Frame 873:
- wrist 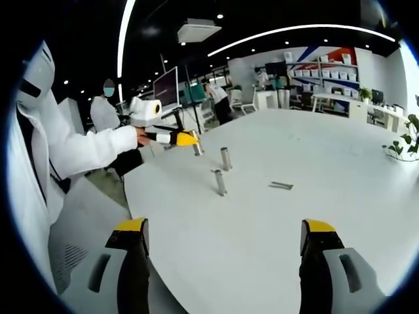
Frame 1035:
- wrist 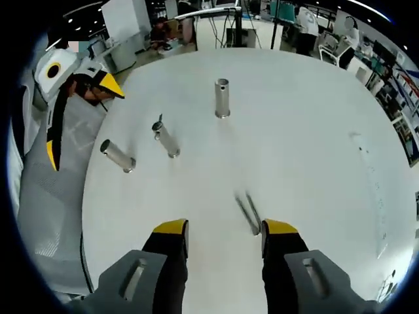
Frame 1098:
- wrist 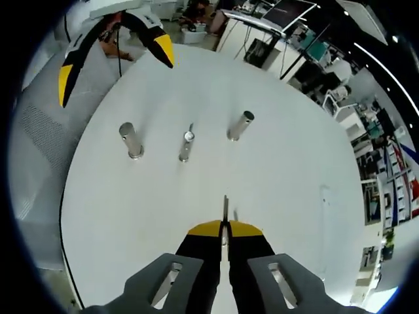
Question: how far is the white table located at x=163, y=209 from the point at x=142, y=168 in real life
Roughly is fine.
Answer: As the crow flies, the point at x=142, y=168 to the white table located at x=163, y=209 is 3in.

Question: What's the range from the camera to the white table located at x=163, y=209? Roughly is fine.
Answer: The distance between the lens and the white table located at x=163, y=209 is 7in.

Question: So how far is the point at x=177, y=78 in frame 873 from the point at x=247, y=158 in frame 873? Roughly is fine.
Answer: Measured in 3D, the distance from the point at x=177, y=78 in frame 873 to the point at x=247, y=158 in frame 873 is 24in.

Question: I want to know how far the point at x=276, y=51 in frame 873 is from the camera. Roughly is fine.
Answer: Judging by eye, the point at x=276, y=51 in frame 873 is 144in from the camera.

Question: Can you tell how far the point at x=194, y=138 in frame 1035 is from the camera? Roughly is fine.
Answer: The point at x=194, y=138 in frame 1035 appears at a camera distance of 8in.

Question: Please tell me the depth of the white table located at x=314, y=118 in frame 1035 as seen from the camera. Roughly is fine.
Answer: In camera coordinates, the white table located at x=314, y=118 in frame 1035 has a depth of 8in.

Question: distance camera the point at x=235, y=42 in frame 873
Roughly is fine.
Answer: Relative to the camera, the point at x=235, y=42 in frame 873 sits at a depth of 137in.

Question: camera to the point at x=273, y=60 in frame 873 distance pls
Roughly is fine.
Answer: From the lens, the point at x=273, y=60 in frame 873 is about 154in away.

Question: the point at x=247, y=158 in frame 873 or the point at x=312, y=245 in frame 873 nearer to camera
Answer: Depth-wise, of the point at x=247, y=158 in frame 873 and the point at x=312, y=245 in frame 873, the nearer is the point at x=312, y=245 in frame 873.

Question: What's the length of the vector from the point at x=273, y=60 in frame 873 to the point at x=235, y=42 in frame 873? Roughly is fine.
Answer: The point at x=273, y=60 in frame 873 and the point at x=235, y=42 in frame 873 sit about 61in from each other.

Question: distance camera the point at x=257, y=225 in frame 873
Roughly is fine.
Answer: Seen from the camera, the point at x=257, y=225 in frame 873 lies at a depth of 9in.

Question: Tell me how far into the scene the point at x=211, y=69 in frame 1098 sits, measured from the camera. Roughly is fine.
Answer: The camera is separated from the point at x=211, y=69 in frame 1098 by 13in.

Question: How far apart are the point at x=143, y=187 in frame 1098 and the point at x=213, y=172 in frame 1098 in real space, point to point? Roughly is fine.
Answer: The 3D distance between the point at x=143, y=187 in frame 1098 and the point at x=213, y=172 in frame 1098 comes to 4in.

